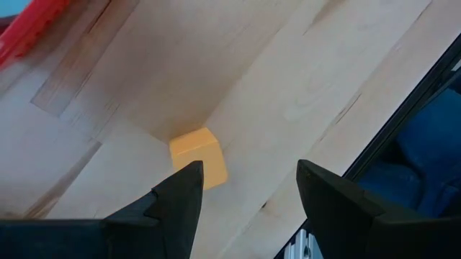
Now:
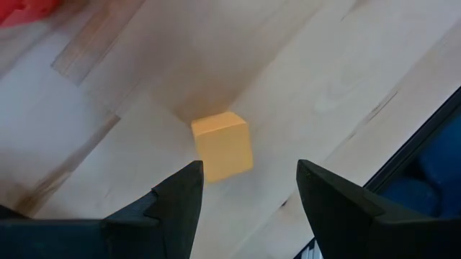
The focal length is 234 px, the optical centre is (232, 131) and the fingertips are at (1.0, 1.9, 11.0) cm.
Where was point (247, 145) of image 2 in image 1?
[220, 161]
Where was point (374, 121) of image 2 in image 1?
[341, 123]
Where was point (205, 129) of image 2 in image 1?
[181, 149]
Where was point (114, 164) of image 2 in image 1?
[101, 185]
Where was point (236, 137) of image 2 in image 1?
[210, 154]
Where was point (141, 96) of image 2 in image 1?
[120, 121]
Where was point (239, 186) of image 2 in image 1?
[220, 194]
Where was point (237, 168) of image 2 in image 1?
[212, 182]
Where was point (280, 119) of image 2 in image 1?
[252, 131]
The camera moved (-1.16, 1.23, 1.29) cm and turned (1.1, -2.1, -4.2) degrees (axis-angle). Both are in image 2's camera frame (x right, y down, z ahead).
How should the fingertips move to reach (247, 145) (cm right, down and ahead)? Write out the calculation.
Same point in image 1: (220, 161)
Lens distortion: small
Without the rotation = (220, 161) rotated by (-1.1, 2.1, 4.2) degrees = (226, 165)
Parallax in x = 226 − 247 = -21 px
Pixels from centre = 226 − 232 = -6 px
Depth = (focal length × move right − pixels from centre × move ahead) ÷ parallax = (234 × (-1.16) − (-6) × 1.29) ÷ (-21) = (-271.44 − (-7.74)) ÷ (-21) = -263.7 ÷ (-21) = 12.6 cm
Right of the camera = (x − centre x) × depth ÷ focal length = (247 − 232) × 12.6 ÷ 234 = 0.8 cm
Down from the camera = (y − centre y) × depth ÷ focal length = (145 − 131) × 12.6 ÷ 234 = 0.8 cm
Offset = (right, down, depth) − fingertips = (0.8, 0.8, 12.6) − (1.0, 1.9, 11.0) = (-0.2, -1.1, 1.6) cm
Between the fingers? no
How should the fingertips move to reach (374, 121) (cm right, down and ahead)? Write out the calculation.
Same point in image 1: (341, 123)
Lens distortion: small
Without the rotation = (341, 123) rotated by (-1.1, 2.1, 4.2) degrees = (352, 136)
Parallax in x = 352 − 374 = -22 px
Pixels from centre = 352 − 232 = 120 px
Depth = (focal length × move right − pixels from centre × move ahead) ÷ parallax = (234 × (-1.16) − 120 × 1.29) ÷ (-22) = (-271.44 − 154.8) ÷ (-22) = -426.24 ÷ (-22) = 19.4 cm
Right of the camera = (x − centre x) × depth ÷ focal length = (374 − 232) × 19.4 ÷ 234 = 11.8 cm
Down from the camera = (y − centre y) × depth ÷ focal length = (121 − 131) × 19.4 ÷ 234 = -0.8 cm
Offset = (right, down, depth) − fingertips = (11.8, -0.8, 19.4) − (1.0, 1.9, 11.0) = (10.8, -2.7, 8.4) cm
Between the fingers? no
